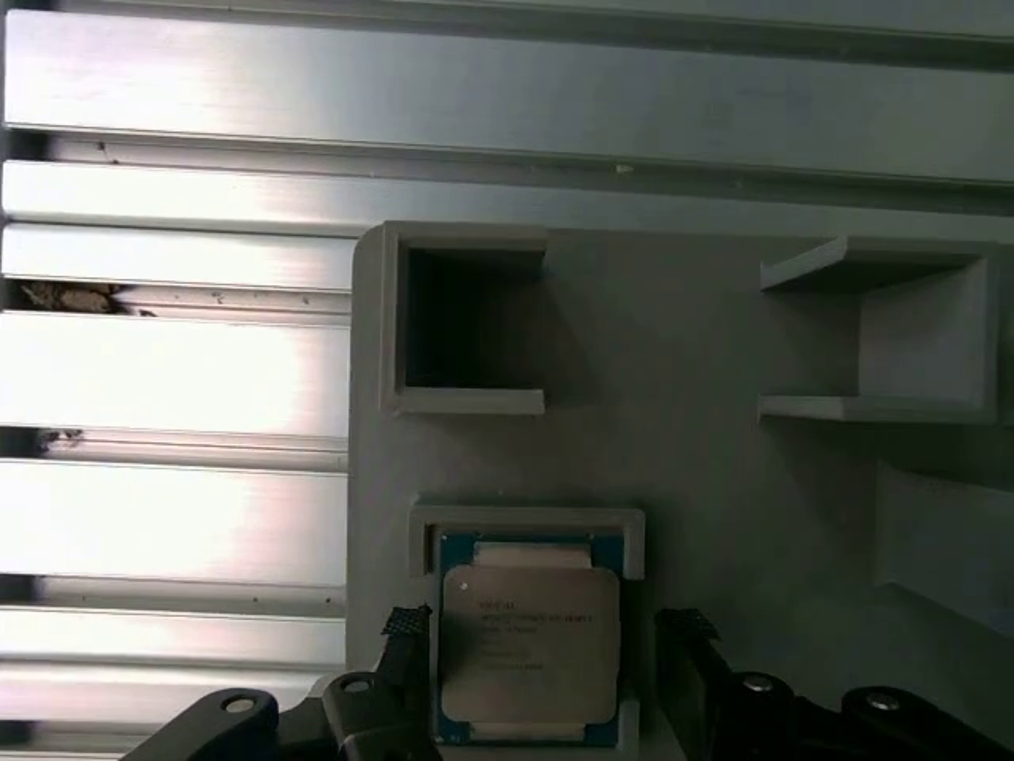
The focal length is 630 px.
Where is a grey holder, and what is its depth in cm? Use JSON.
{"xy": [927, 294], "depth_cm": 14.0}
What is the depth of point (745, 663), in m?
0.165
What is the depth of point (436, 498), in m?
0.163
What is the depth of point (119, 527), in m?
0.168
